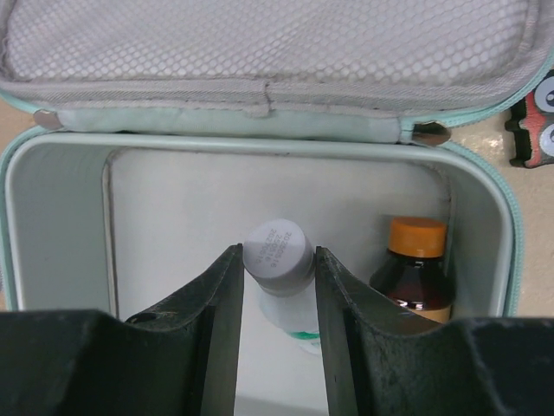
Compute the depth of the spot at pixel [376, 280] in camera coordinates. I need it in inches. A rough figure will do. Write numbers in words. eight inches
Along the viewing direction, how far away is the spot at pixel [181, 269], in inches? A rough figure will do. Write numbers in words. ten inches
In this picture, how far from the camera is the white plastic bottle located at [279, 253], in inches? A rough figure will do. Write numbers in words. five inches
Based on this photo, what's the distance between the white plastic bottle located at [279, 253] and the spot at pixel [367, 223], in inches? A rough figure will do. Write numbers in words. four inches
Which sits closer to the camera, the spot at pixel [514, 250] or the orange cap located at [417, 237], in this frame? the spot at pixel [514, 250]
